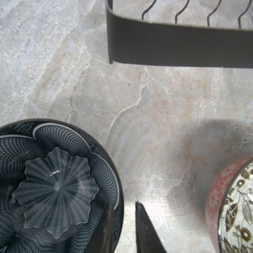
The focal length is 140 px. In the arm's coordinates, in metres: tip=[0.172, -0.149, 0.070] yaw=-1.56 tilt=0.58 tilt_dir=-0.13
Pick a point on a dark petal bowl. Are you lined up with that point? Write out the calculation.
Dark petal bowl: at (31, 188)
Going straight down, the gripper lands at: (124, 205)
Gap right in the picture ≈ -0.083 m
Gap up in the picture ≈ 0.003 m
Picture right, in the arm's axes = (cos(yaw), sin(yaw)) = (cos(-1.56), sin(-1.56)) = (0.011, -1.000)
Picture up, in the arm's axes = (-sin(yaw), cos(yaw)) = (1.000, 0.011)
Move = gap right × picture right + gap up × picture up = -0.083 × (0.011, -1.000) + 0.003 × (1.000, 0.011) = (0.002, 0.083) m
New position = tip + move = (0.172, -0.149) + (0.002, 0.083) = (0.174, -0.066) m
Length of the move = √(0.002² + 0.083²) = 0.083 m
Lined up (within 0.02 m)? 0.083 ≥ 0.02, so no
